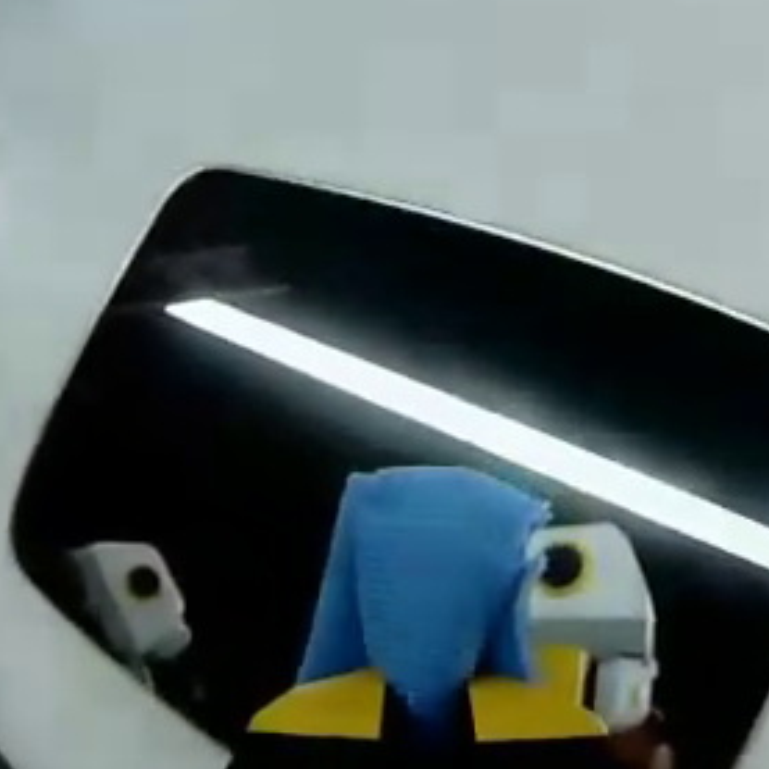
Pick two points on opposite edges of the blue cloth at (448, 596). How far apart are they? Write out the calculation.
True size ≈ 4.1 cm
Edge pixels: (325, 566), (524, 616)
Apparent size = sqrt((524 - 325)^2 + (616 - 566)^2) = 205 px
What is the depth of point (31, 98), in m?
0.269
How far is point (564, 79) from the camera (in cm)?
17.0
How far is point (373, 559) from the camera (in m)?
0.107
